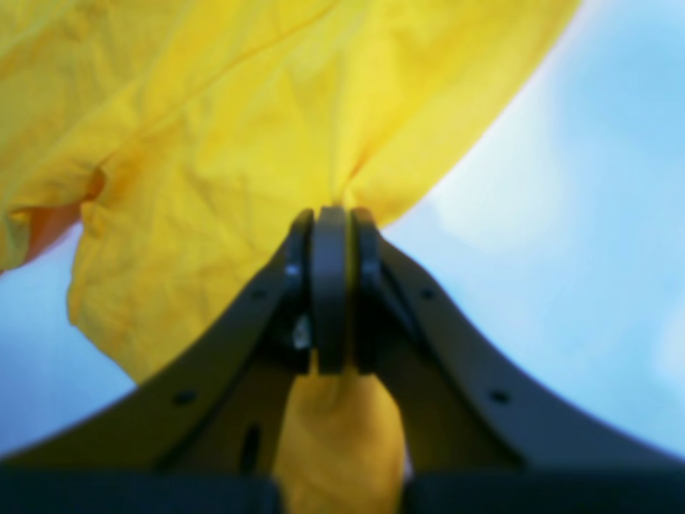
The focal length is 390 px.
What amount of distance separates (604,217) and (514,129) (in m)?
0.037

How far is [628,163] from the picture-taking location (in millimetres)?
107

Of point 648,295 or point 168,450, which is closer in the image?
point 168,450

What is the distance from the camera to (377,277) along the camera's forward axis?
8.8 centimetres

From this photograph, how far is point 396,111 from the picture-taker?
5.18 inches

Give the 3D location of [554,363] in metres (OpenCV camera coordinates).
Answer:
(0.063, 0.032, 0.115)

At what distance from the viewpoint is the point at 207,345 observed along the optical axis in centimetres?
7.0

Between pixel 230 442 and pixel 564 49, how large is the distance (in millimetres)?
133

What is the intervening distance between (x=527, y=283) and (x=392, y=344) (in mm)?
59

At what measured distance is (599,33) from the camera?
10.9cm

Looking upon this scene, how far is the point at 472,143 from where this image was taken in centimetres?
12.8

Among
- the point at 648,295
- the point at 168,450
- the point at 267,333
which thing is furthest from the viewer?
the point at 648,295

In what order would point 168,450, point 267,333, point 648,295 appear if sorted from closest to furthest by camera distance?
1. point 168,450
2. point 267,333
3. point 648,295

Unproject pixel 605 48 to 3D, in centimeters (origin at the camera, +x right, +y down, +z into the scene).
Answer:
(7.4, -5.9, 10.9)

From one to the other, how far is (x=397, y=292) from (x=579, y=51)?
0.302 ft

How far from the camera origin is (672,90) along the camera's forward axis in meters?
0.102

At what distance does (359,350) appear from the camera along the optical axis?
99 millimetres

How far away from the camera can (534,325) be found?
11.8cm

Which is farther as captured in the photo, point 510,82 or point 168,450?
point 510,82

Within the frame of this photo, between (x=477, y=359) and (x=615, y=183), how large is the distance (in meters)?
0.078

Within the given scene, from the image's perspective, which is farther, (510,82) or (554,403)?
(510,82)

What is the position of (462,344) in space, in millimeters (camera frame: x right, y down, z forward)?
(21, 15, 68)
